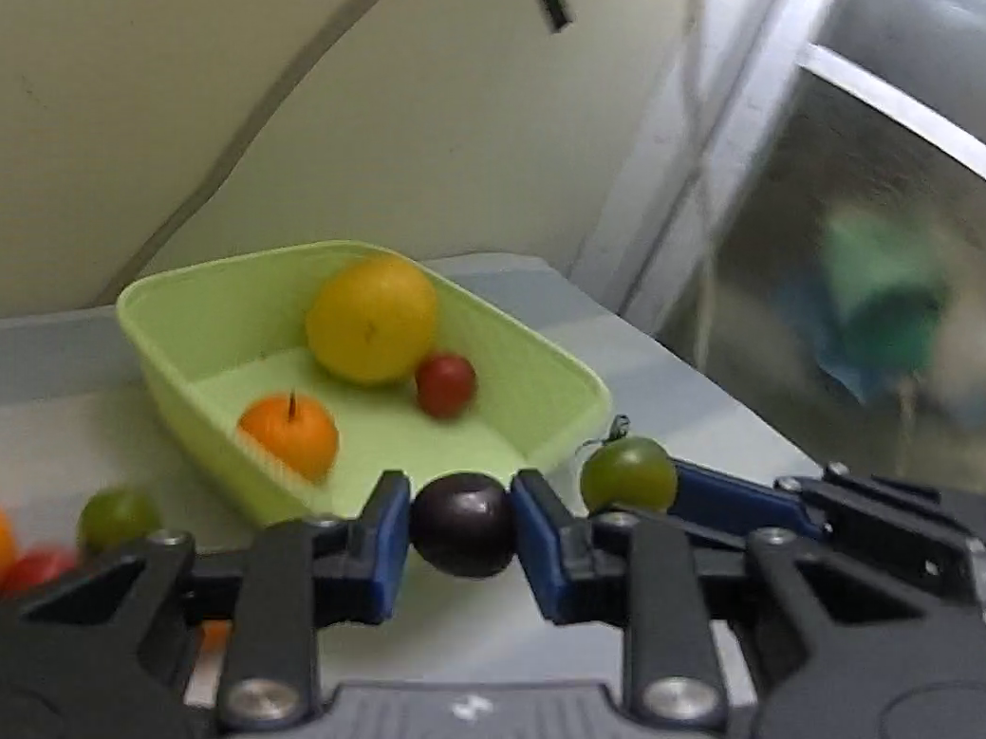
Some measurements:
### In the horizontal range covered by the small red tomato at (444, 382) and the green tomato at (628, 474), is the green tomato at (628, 474) at the left or right end?
Right

### If the small red tomato at (444, 382) were mistakenly moved to exactly where the green tomato at (628, 474) is, would it shift to the right or left?
Right

### Compared with the spot now at the image centre, does the orange fruit at (290, 436) slip out of the picture earlier or later when the camera turns right?
Earlier

### To slide the light green bowl at (169, 375) away from the centre of the photo, which side of it should you push on, right or left?
Right

### For a time-of-flight sensor at the lens, would the orange fruit at (290, 436) or the green tomato at (628, 474) return its echo earlier? Answer the green tomato at (628, 474) or the orange fruit at (290, 436).
The green tomato

